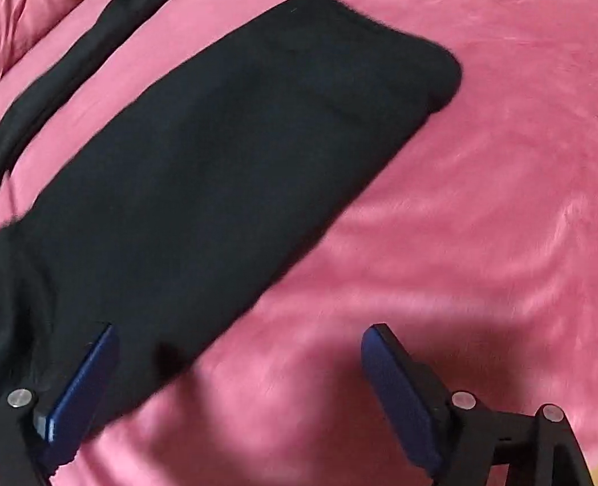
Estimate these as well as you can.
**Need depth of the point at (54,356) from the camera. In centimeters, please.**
14.9 centimeters.

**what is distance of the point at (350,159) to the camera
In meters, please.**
0.160 meters.

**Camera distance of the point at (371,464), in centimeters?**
10.3 centimeters.

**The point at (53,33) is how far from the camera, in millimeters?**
615 millimeters.

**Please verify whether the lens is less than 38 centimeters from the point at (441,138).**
Yes.

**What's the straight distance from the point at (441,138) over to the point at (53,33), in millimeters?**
946 millimeters.

